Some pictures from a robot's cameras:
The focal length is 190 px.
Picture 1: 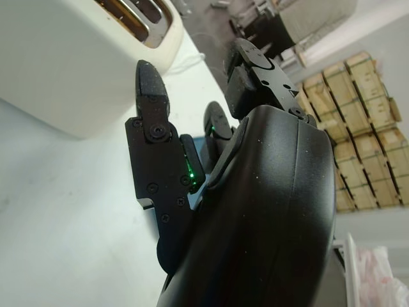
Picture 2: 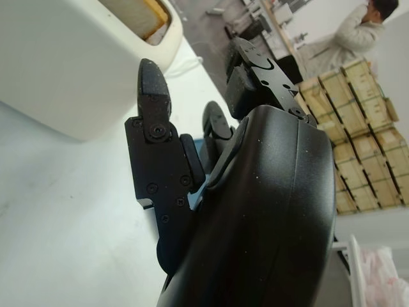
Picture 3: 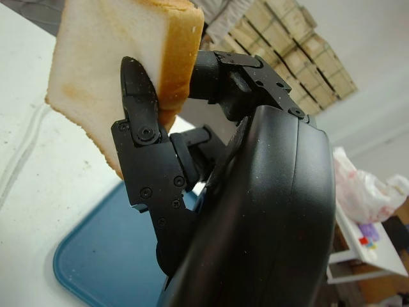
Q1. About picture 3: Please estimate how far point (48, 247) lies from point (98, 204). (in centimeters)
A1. about 7 cm

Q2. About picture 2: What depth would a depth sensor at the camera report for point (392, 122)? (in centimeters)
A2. about 245 cm

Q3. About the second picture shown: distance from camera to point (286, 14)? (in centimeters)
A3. about 300 cm

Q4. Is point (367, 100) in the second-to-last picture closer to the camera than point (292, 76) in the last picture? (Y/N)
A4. Y

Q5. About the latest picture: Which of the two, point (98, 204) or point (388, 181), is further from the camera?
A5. point (388, 181)

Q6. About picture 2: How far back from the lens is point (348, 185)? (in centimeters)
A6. about 292 cm

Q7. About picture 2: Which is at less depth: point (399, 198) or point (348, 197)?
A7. point (399, 198)

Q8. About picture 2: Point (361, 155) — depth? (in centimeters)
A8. about 266 cm

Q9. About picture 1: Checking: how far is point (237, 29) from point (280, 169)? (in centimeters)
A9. about 371 cm

